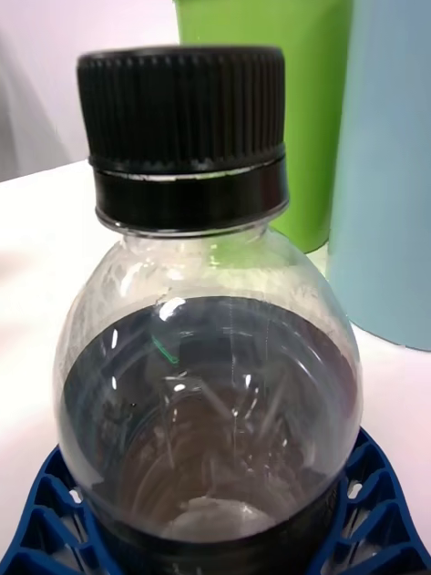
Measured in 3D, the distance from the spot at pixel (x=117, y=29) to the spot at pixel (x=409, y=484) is 0.716 m.
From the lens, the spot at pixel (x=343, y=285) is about 0.276 m away.
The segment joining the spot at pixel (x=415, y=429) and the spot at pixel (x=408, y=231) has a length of 0.116 m.
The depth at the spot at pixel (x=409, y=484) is 0.177 m.
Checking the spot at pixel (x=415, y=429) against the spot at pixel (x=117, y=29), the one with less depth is the spot at pixel (x=415, y=429).
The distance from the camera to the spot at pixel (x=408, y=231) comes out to 0.216 m.
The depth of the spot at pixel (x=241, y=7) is 0.248 m.
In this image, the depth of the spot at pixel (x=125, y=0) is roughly 0.544 m.
